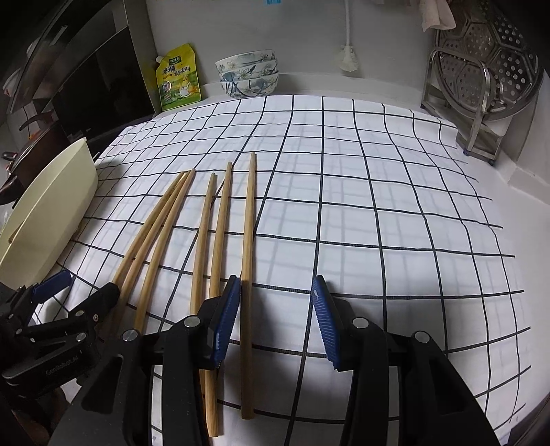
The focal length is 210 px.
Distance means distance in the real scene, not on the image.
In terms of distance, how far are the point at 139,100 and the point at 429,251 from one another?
667 millimetres

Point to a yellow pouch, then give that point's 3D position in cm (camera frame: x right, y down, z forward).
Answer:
(177,81), at (-25.5, -39.6, 39.4)

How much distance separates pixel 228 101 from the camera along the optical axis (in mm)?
320

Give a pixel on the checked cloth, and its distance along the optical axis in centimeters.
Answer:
(361,192), 17.6 centimeters

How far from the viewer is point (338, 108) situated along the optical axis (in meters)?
0.269

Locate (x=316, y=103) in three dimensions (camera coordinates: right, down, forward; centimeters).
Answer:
(6.2, -20.3, 27.7)

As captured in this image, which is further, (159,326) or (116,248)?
(116,248)

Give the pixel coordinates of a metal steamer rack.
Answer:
[481, 79]

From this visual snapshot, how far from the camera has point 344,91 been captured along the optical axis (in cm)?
37.9

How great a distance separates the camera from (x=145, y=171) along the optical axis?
24.2 centimetres

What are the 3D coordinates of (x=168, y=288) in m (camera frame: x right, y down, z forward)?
(-0.078, 0.039, 0.136)

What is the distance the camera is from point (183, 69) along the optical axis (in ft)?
1.223

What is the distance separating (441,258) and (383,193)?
0.080 m

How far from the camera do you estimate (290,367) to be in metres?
0.100

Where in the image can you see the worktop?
(536, 220)

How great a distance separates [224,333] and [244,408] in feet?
0.175

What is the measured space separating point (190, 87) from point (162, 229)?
1.470 feet

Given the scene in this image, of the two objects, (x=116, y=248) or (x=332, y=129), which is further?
(x=332, y=129)

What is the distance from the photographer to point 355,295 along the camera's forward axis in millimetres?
122

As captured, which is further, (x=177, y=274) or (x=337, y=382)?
(x=177, y=274)

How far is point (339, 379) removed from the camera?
0.092 m
